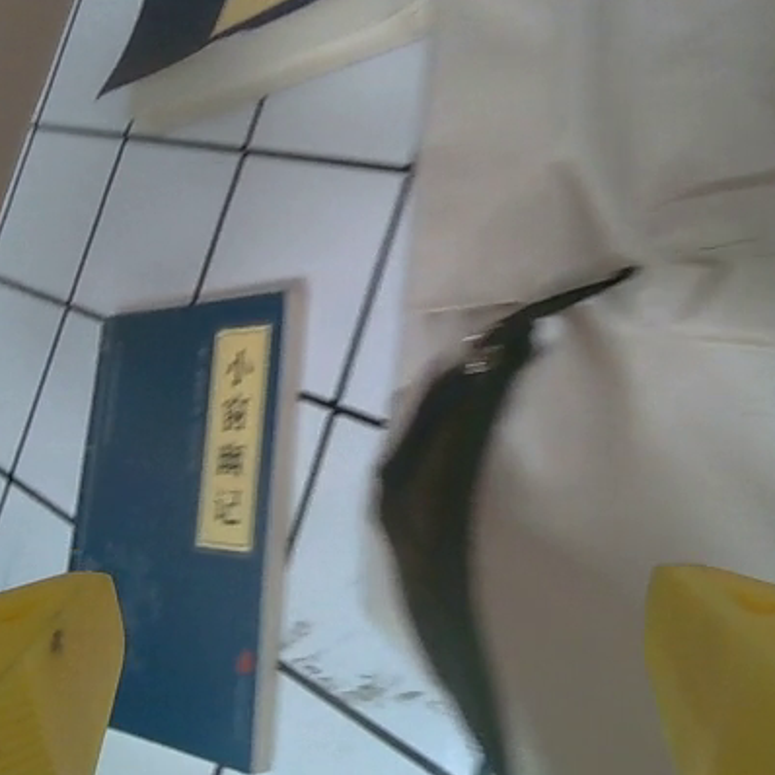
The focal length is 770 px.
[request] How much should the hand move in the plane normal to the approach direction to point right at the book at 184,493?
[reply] 80 mm to the left, 139 mm down.
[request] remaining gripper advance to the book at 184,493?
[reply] 194 mm.
